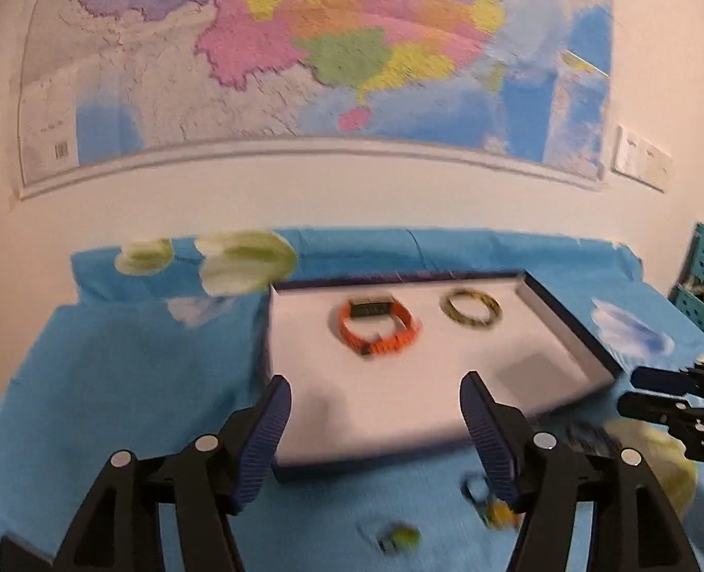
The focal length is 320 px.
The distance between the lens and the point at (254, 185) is 345 millimeters.
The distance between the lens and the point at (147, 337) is 262 millimeters.
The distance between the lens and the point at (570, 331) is 276 millimeters.
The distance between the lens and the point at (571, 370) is 251 millimeters.
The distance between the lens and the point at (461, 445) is 178 millimeters.
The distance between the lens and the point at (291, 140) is 326 millimeters.
